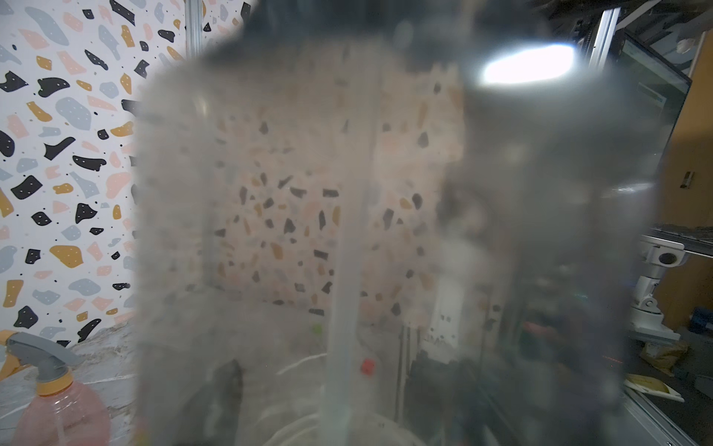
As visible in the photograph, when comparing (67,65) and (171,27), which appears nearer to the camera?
(67,65)

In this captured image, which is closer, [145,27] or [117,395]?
[117,395]

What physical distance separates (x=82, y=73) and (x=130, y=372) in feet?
1.953

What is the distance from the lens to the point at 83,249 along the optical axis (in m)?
0.565

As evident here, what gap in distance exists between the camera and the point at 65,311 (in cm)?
54.7

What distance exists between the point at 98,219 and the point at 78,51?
331 mm

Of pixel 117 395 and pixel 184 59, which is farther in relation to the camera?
pixel 184 59

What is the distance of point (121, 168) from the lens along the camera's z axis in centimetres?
61.5

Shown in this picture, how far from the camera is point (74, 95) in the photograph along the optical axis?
0.521m

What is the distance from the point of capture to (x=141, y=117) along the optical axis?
0.473 m

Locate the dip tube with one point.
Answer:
[344, 270]

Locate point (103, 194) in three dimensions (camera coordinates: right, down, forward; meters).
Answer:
(-0.588, -0.086, 0.588)

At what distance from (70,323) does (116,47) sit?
601mm

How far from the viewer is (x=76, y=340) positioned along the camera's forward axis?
0.570m

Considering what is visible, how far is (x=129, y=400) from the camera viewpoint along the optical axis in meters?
0.451

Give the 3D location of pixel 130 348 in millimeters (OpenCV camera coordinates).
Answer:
(-500, 243, 561)

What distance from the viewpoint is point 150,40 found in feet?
2.111

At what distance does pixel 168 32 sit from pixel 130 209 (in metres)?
0.463
